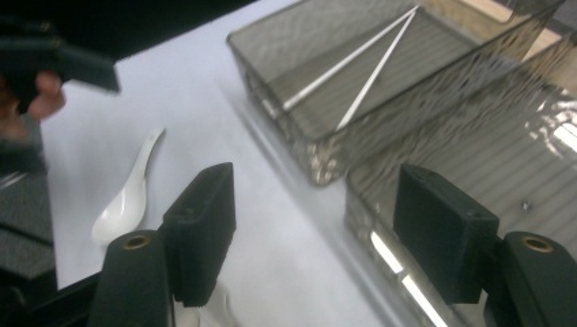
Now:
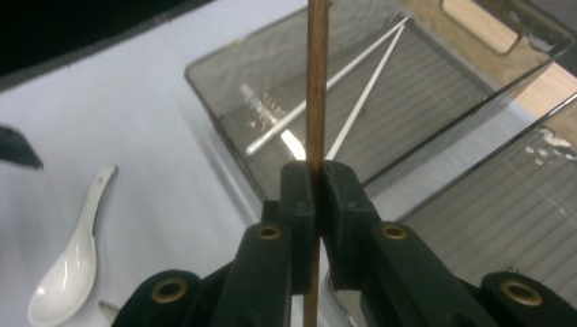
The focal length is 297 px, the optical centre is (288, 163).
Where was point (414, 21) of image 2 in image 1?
[424, 8]
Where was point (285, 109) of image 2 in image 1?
[310, 80]
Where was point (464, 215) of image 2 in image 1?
[476, 159]
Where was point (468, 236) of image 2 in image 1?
[481, 176]
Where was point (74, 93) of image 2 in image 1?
[132, 76]
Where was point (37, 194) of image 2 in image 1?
[100, 151]
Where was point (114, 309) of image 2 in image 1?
hidden
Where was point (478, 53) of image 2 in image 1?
[483, 27]
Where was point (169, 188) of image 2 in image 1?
[208, 144]
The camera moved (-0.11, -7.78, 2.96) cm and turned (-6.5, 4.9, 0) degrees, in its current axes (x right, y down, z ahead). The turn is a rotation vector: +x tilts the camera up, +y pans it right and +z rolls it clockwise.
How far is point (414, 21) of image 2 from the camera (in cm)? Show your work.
Same point in image 1: (424, 8)
Lens distortion: small
With the camera's turn undone = (424, 8) rotated by (6.5, -4.9, 0) degrees = (402, -31)
Disparity in y = -31 - 21 = -52 px
Pixels from centre = -31 - 163 = -194 px
Depth = (focal length * move down - pixels from centre * move ahead) / disparity = (297 * (-7.78) - (-194) * 2.96) / (-52) = (-2310.66 - (-574.24)) / (-52) = -1736.42 / (-52) = 33.4 cm
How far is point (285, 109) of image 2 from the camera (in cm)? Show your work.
Same point in image 1: (310, 80)
Lens distortion: small
With the camera's turn undone = (310, 80) rotated by (6.5, -4.9, 0) degrees = (285, 43)
Disparity in y = 43 - 109 = -66 px
Pixels from centre = 43 - 163 = -120 px
Depth = (focal length * move down - pixels from centre * move ahead) / disparity = (297 * (-7.78) - (-120) * 2.96) / (-66) = (-2310.66 - (-355.2)) / (-66) = -1955.46 / (-66) = 29.6 cm
